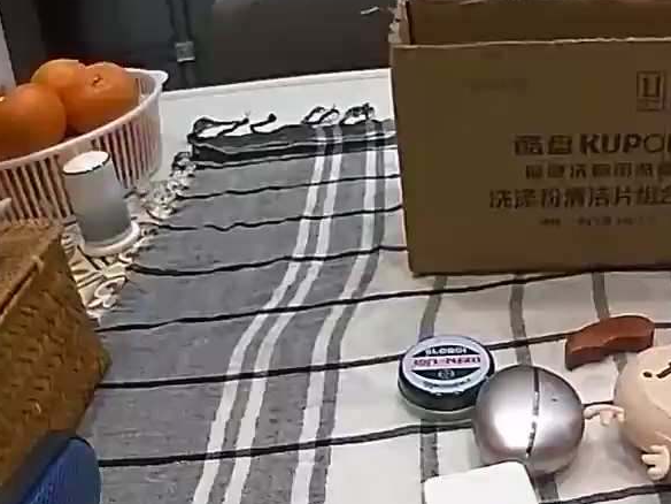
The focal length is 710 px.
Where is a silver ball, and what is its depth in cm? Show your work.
Pixel: (532, 432)
Endpoints: (475, 404), (584, 434)
Size in the image = √((584 − 475)² + (434 − 404)²) = 113 px
Physical size ≈ 5.1 cm
Distance = focal length × physical size ÷ size in the image = 710 × 5.1 ÷ 113 = 32.0 cm
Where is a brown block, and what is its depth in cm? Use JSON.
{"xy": [609, 343], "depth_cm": 36.5}
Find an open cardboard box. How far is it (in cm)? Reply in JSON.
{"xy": [588, 140], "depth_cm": 38.9}
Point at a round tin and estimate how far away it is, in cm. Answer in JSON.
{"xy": [444, 374], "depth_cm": 34.6}
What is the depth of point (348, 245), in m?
0.496
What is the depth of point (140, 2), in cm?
173.7
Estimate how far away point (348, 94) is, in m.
0.791
